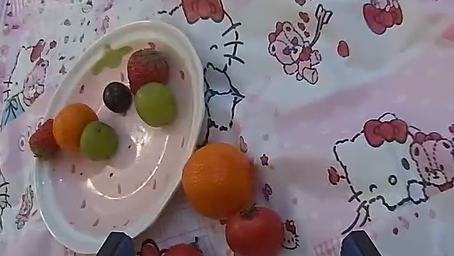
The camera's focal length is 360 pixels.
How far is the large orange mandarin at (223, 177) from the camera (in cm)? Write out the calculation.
Actual size ≈ 4.2 cm
Edges: (185, 197), (251, 164)
Apparent size = √((251 - 185)² + (197 - 164)²) = 74 px
Depth = focal length × actual size / apparent size = 360 × 4.2 / 74 = 20.4 cm
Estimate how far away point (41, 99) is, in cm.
35.1
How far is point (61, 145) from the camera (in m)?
0.291
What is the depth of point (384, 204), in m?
0.160
